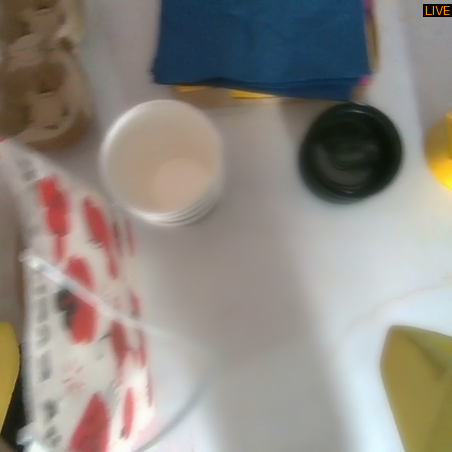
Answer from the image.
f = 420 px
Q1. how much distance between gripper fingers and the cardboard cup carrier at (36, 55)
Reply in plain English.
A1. The distance separating the cardboard cup carrier at (36, 55) from the fingertips is 0.43 metres.

